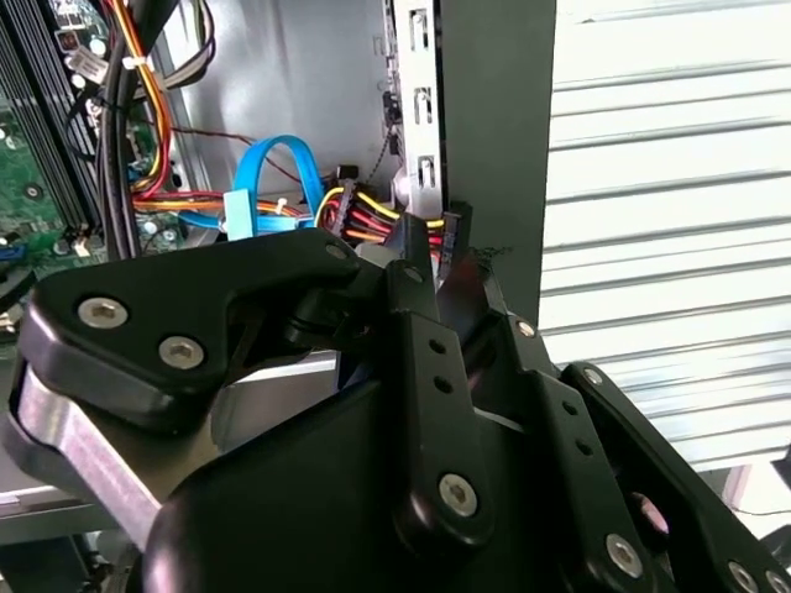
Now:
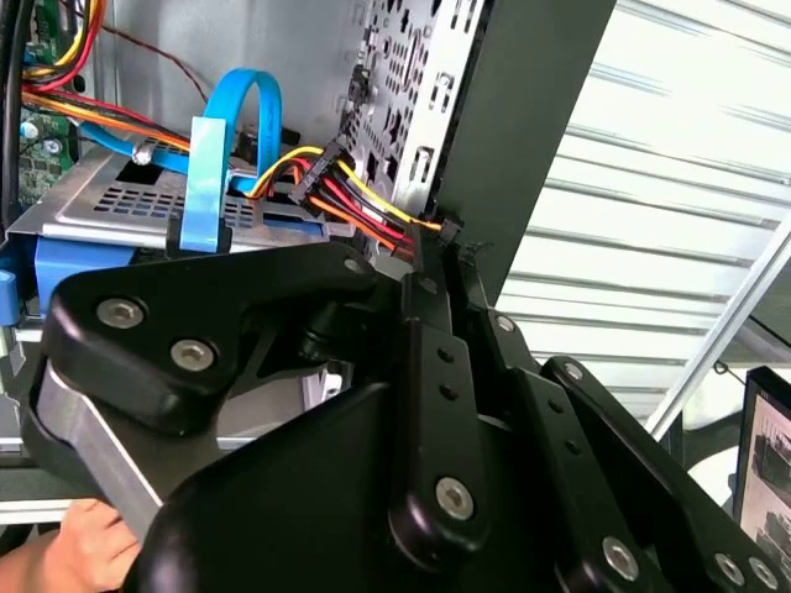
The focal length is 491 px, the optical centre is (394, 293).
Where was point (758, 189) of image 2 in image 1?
out of view
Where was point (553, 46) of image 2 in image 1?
[509, 31]
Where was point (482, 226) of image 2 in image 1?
[500, 211]
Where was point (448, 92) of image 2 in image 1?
[428, 104]
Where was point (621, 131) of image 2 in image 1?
[681, 62]
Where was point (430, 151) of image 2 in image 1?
[430, 158]
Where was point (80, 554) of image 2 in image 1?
hidden
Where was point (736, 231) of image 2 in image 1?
out of view
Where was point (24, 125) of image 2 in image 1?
[146, 225]
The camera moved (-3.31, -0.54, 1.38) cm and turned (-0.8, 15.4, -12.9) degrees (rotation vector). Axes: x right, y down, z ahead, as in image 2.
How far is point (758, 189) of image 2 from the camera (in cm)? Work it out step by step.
Same point in image 1: out of view, so can't triangulate
Estimated depth ~ 40.2 cm
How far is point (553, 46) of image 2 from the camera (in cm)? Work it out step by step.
Same point in image 1: (509, 31)
Lens distortion: small
Without the rotation = (509, 31) rotated by (0.8, -15.4, 12.9) degrees = (430, 50)
Shift in x = 430 - 553 = -123 px
Pixels from centre = 430 - 394 = 36 px
Depth = (focal length * move right - pixels from centre * move ahead) / shift = (491 * (-3.31) - 36 * 1.38) / (-123) = (-1625.21 - 49.68) / (-123) = -1674.89 / (-123) = 13.6 cm
